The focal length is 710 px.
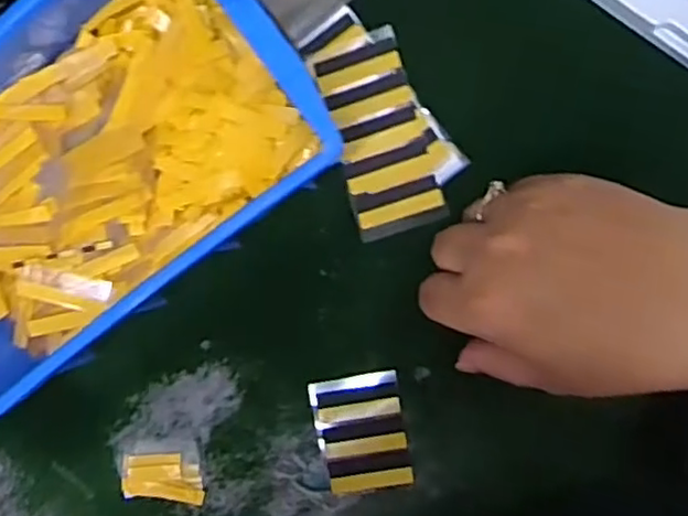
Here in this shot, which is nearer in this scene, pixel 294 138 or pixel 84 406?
pixel 294 138

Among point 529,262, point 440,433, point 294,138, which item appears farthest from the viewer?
point 440,433

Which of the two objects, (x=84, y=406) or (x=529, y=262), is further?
(x=84, y=406)

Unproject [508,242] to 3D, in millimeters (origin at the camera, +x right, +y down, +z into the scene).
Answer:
(58, -6, 249)

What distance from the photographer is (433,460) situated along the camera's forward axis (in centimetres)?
33.8

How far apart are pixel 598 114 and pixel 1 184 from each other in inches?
11.71

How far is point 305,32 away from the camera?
0.340m

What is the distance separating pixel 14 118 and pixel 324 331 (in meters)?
0.175

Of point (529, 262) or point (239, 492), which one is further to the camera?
point (239, 492)

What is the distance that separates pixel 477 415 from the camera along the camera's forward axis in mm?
333

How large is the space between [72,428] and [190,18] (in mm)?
213

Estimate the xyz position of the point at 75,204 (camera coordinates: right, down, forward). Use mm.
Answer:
(-122, -24, 322)

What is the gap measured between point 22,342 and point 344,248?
0.524ft

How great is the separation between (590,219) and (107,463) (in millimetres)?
265

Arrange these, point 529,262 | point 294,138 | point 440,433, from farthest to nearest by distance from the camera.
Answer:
point 440,433 > point 294,138 > point 529,262

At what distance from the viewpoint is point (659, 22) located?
306 mm

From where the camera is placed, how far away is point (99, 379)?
0.360 m

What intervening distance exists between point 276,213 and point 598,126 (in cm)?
17.4

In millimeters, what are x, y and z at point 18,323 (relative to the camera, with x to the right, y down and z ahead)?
(-156, 31, 339)

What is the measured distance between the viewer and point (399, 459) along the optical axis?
13.42 inches

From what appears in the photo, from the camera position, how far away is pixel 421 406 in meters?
0.339

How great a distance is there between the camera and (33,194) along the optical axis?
325 mm

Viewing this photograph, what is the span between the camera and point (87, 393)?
36.2 centimetres
